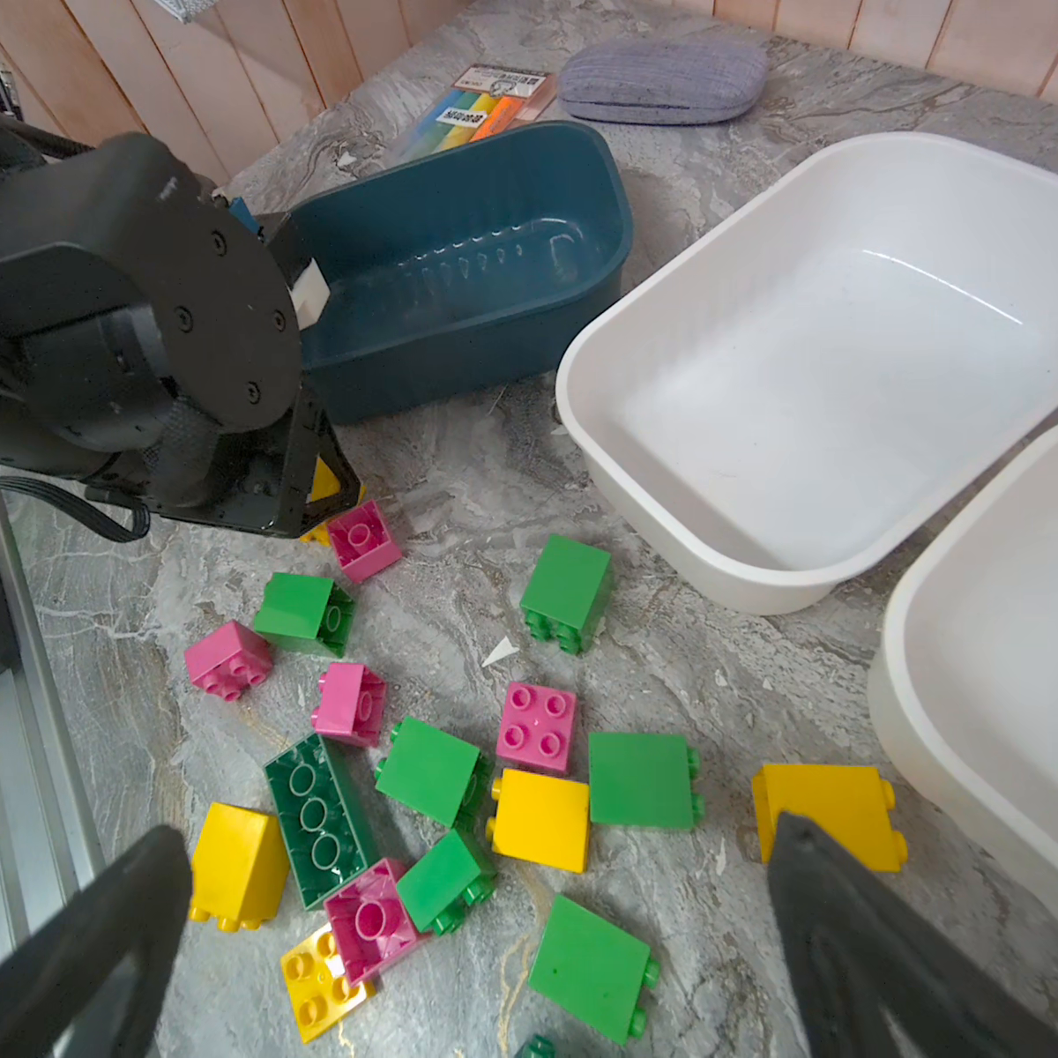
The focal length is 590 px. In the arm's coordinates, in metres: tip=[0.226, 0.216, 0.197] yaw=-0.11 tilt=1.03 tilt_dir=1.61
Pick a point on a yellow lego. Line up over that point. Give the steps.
Yellow lego: pixel (538, 831)
Going straight down, the gripper lands at: (576, 882)
Offset right in the image ≈ -0.012 m
Offset up in the image ≈ 0.017 m
Image right, in the arm's axes = (cos(yaw), sin(yaw)) = (cos(-0.11), sin(-0.11)) = (0.994, -0.110)
Image up, in the arm's axes = (-sin(yaw), cos(yaw)) = (0.110, 0.994)
Move = offset right × image right + offset up × image up = -0.012 × (0.994, -0.110) + 0.017 × (0.110, 0.994) = (-0.010, 0.018) m
Target = tip + move = (0.226, 0.216) + (-0.010, 0.018) = (0.216, 0.234) m
Distance to move = √((-0.010)² + 0.018²) = 0.021 m
Lined up before the move (within 0.02 m)? 0.021 ≥ 0.02, so no
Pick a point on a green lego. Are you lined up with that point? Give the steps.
Green lego: pixel (591, 972)
Going straight down, the gripper lands at: (576, 882)
Offset right in the image ≈ 0.004 m
Offset up in the image ≈ -0.028 m
Image right, in the arm's axes = (cos(yaw), sin(yaw)) = (cos(-0.11), sin(-0.11)) = (0.994, -0.110)
Image up, in the arm's axes = (-sin(yaw), cos(yaw)) = (0.110, 0.994)
Move = offset right × image right + offset up × image up = 0.004 × (0.994, -0.110) + (-0.028) × (0.110, 0.994) = (0.001, -0.028) m
Target = tip + move = (0.226, 0.216) + (0.001, -0.028) = (0.227, 0.188) m
Distance to move = √(0.001² + (-0.028)²) = 0.028 m
Lined up (within 0.02 m)? 0.028 ≥ 0.02, so no
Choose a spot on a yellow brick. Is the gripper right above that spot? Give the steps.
Yellow brick: pixel (238, 853)
Going straight down, the gripper lands at: (576, 882)
Offset right in the image ≈ -0.142 m
Offset up in the image ≈ 0.012 m
Image right, in the arm's axes = (cos(yaw), sin(yaw)) = (cos(-0.11), sin(-0.11)) = (0.994, -0.110)
Image up, in the arm's axes = (-sin(yaw), cos(yaw)) = (0.110, 0.994)
Move = offset right × image right + offset up × image up = -0.142 × (0.994, -0.110) + 0.012 × (0.110, 0.994) = (-0.140, 0.028) m
Target = tip + move = (0.226, 0.216) + (-0.140, 0.028) = (0.086, 0.244) m
Distance to move = √((-0.140)² + 0.028²) = 0.143 m
Lined up (within 0.02 m)? 0.143 ≥ 0.02, so no
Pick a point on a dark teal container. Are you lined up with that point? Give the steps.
Dark teal container: pixel (473, 248)
Going straight down, the gripper lands at: (576, 882)
Offset right in the image ≈ -0.036 m
Offset up in the image ≈ 0.390 m
Image right, in the arm's axes = (cos(yaw), sin(yaw)) = (cos(-0.11), sin(-0.11)) = (0.994, -0.110)
Image up, in the arm's axes = (-sin(yaw), cos(yaw)) = (0.110, 0.994)
Move = offset right × image right + offset up × image up = -0.036 × (0.994, -0.110) + 0.390 × (0.110, 0.994) = (0.007, 0.392) m
Target = tip + move = (0.226, 0.216) + (0.007, 0.392) = (0.233, 0.608) m
Distance to move = √(0.007² + 0.392²) = 0.392 m
Lined up (within 0.02 m)? 0.392 ≥ 0.02, so no
